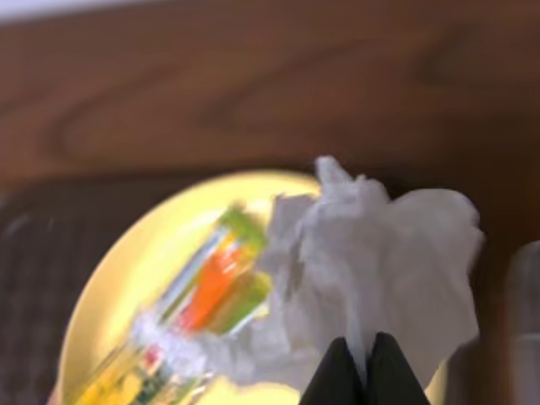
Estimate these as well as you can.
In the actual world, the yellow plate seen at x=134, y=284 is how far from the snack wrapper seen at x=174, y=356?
47 mm

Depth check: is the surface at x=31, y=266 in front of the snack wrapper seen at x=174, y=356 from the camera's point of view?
No

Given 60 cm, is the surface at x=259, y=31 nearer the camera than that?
Yes

